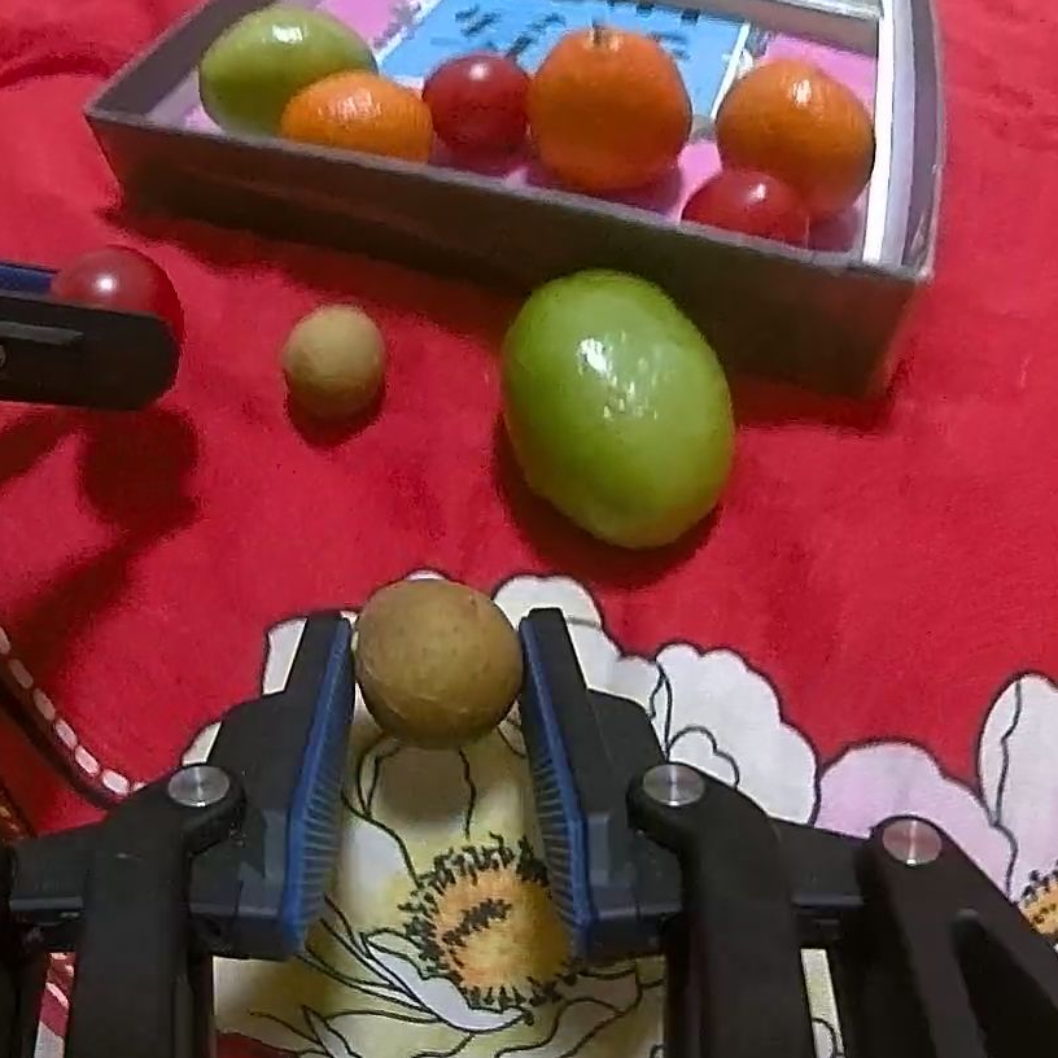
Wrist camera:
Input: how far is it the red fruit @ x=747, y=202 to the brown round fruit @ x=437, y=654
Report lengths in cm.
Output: 11.2 cm
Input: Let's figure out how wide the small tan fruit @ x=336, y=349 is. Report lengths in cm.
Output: 2.3 cm
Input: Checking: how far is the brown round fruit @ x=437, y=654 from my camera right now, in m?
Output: 0.106 m
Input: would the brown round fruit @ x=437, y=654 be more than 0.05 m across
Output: no
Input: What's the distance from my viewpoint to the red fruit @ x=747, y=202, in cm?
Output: 15.4 cm
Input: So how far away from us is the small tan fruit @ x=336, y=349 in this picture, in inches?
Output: 6.7 in
